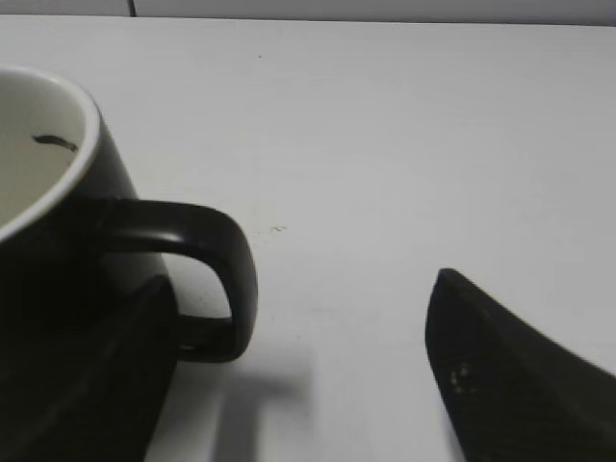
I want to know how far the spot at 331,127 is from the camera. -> The camera is 25.1 centimetres from the spot at 331,127.
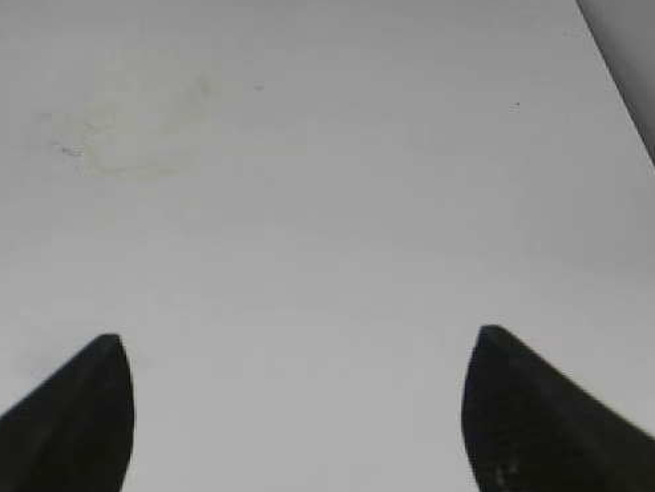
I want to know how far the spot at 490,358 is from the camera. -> The camera is 10.8 centimetres from the spot at 490,358.
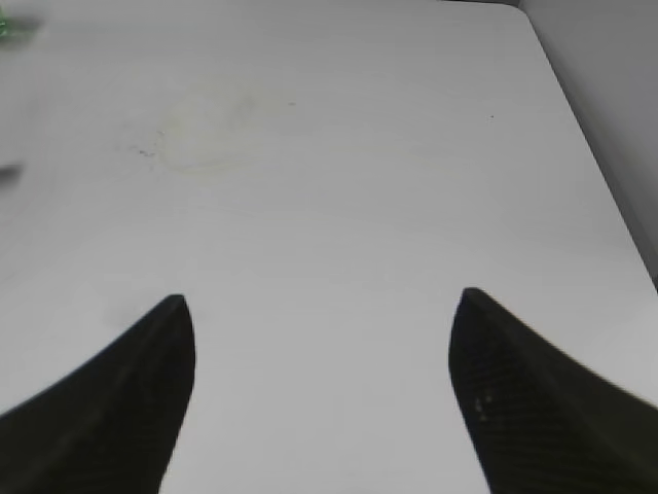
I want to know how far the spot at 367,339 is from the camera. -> The camera is 33.6 centimetres from the spot at 367,339.
